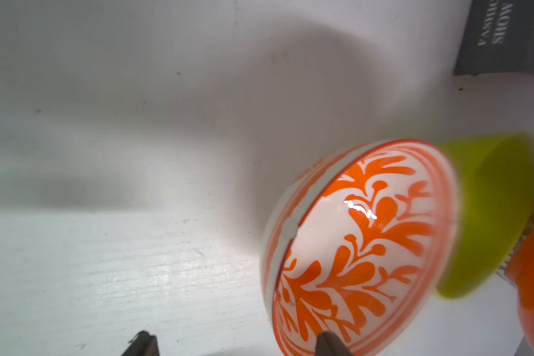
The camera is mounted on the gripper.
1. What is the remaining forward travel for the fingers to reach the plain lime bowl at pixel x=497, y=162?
Along where the gripper points, the separation between its tips and the plain lime bowl at pixel x=497, y=162 is 0.109 m.
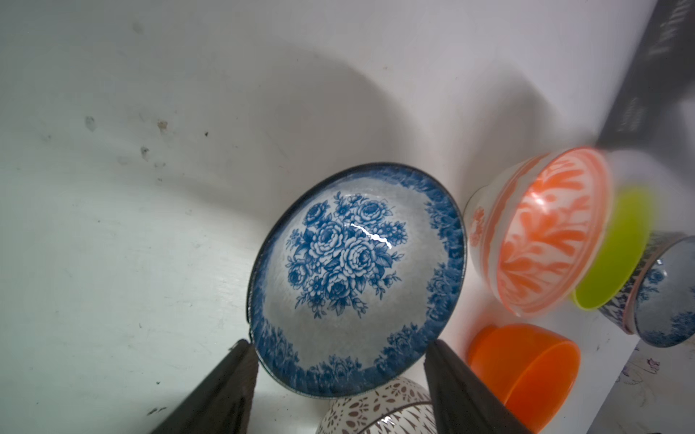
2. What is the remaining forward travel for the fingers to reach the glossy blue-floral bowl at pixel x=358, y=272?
Along where the gripper points, the separation between its tips and the glossy blue-floral bowl at pixel x=358, y=272 is 0.072 m.
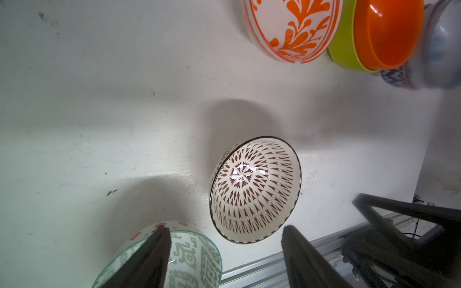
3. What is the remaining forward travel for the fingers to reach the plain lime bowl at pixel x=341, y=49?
Along where the gripper points, the separation between its tips and the plain lime bowl at pixel x=341, y=49 is 0.181 m.
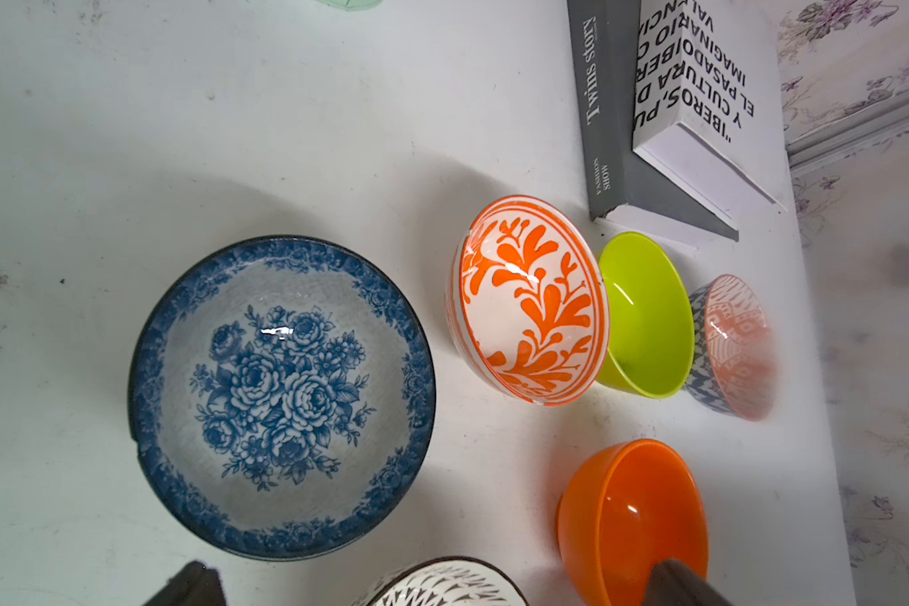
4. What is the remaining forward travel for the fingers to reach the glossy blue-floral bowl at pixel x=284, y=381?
Along where the gripper points, the separation between its tips and the glossy blue-floral bowl at pixel x=284, y=381 is 0.122 m.
